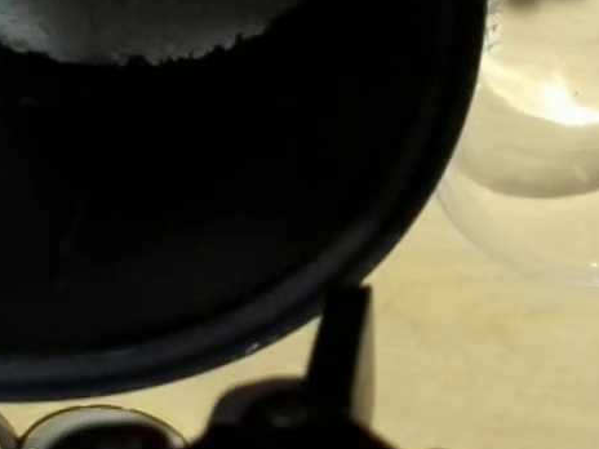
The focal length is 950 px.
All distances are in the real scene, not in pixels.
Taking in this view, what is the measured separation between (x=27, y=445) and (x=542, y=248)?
0.283 meters

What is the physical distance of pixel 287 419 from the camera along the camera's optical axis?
4.54 inches

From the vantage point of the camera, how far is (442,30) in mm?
205

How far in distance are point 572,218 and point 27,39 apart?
0.237 meters

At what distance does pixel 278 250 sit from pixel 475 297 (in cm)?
21.2

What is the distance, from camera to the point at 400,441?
20.79 inches

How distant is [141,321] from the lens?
0.276 meters

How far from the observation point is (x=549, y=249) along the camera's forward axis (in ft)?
1.429

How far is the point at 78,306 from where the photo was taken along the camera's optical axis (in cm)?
28.8

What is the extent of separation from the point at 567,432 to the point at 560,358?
0.217 feet

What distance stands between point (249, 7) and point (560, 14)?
116mm

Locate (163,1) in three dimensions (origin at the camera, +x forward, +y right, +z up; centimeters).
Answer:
(35.4, -4.8, 8.1)

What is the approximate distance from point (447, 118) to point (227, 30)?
0.163 meters

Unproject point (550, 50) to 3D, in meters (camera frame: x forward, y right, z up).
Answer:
(0.360, 0.098, 0.068)

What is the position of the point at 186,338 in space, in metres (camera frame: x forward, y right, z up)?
(0.266, -0.030, -0.031)

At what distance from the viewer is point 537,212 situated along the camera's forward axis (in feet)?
1.369

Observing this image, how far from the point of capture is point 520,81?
0.370m

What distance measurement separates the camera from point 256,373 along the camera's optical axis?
492 millimetres
